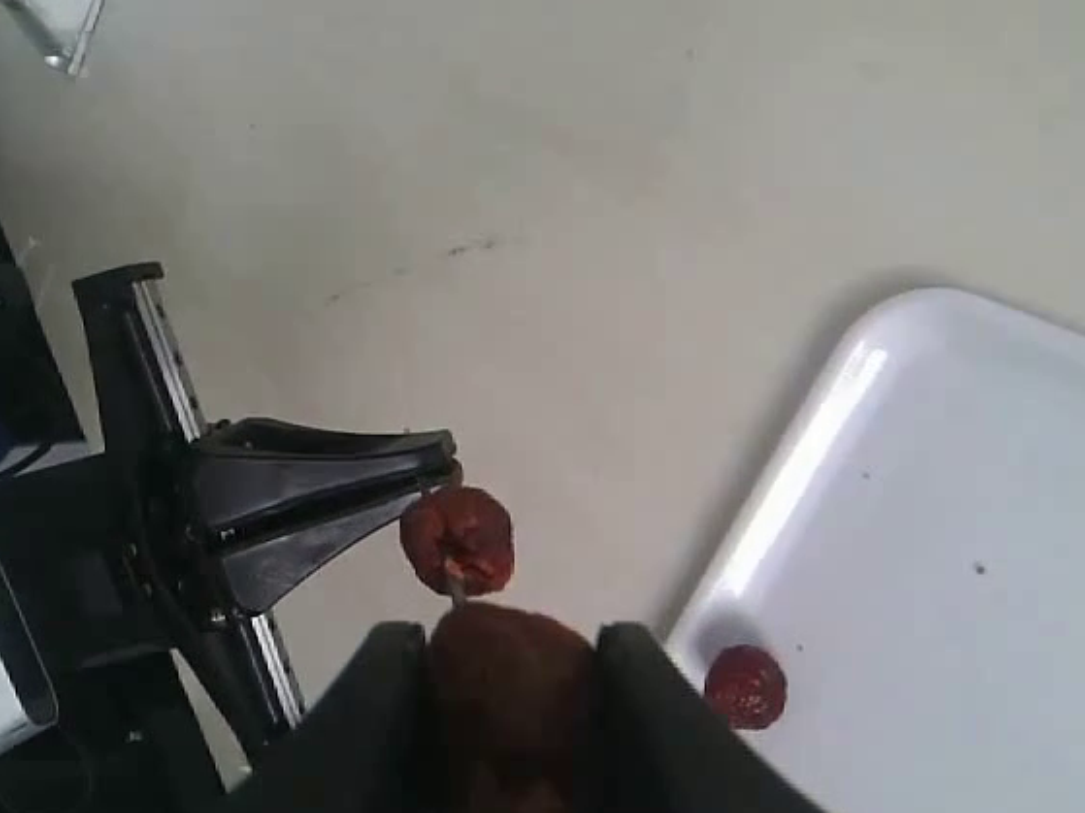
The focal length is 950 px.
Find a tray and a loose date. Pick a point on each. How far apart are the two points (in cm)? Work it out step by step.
Tray: pixel (977, 583), depth ≈ 27.5 cm
Loose date: pixel (746, 687), depth ≈ 29.6 cm
Difference across the image ≈ 7.0 cm
Depth difference = 29.6 − 27.5 = 2.1 cm
Straight-line distance = √(difference across the image² + depth difference²) = √(7.0² + 2.1²) = 7.3 cm
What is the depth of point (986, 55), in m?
0.305
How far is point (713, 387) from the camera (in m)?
0.357
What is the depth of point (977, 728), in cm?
26.8
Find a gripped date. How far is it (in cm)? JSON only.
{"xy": [507, 747], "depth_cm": 10.2}
